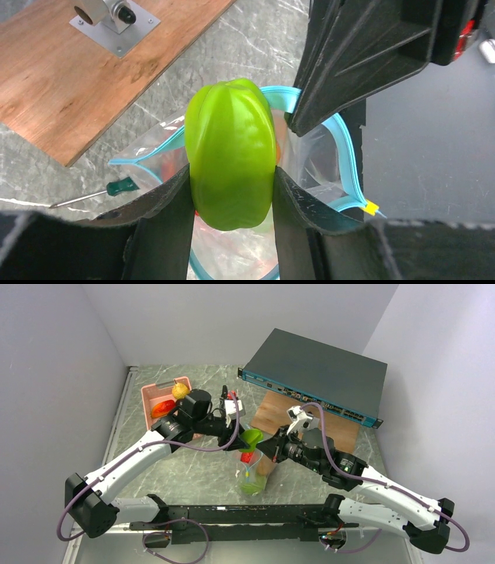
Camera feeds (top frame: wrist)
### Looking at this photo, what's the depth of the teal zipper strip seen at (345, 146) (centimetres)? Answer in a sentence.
Measured from the camera, the teal zipper strip seen at (345, 146) is 16.3 centimetres away.

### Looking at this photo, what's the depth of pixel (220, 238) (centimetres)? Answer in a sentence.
Measured from the camera, pixel (220, 238) is 36.2 centimetres away.

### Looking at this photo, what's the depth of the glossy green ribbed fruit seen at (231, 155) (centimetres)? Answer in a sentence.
Measured from the camera, the glossy green ribbed fruit seen at (231, 155) is 12.3 centimetres away.

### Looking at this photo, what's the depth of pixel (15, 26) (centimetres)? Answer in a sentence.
Measured from the camera, pixel (15, 26) is 37.5 centimetres away.

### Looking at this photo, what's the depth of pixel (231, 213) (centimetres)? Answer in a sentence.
Measured from the camera, pixel (231, 213) is 13.8 centimetres away.

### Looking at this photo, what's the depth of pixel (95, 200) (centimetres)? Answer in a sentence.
Measured from the camera, pixel (95, 200) is 34.2 centimetres away.

